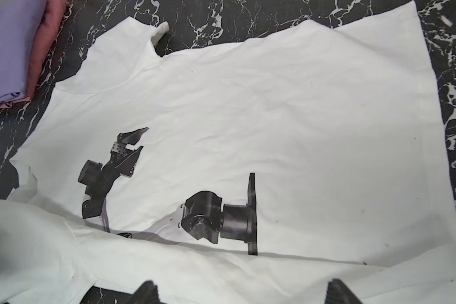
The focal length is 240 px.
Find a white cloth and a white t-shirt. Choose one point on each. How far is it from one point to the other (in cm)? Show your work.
White cloth: at (43, 256), depth ≈ 32.7 cm
White t-shirt: at (310, 107), depth ≈ 31.8 cm
Difference in the image plane ≈ 40.0 cm
Depth difference = 32.7 - 31.8 = 0.9 cm
Distance = √(difference in the image plane² + depth difference²) = √(40.0² + 0.9²) = 40.0 cm
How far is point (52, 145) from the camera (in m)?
0.434
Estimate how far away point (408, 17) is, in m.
0.312
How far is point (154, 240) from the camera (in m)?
0.320
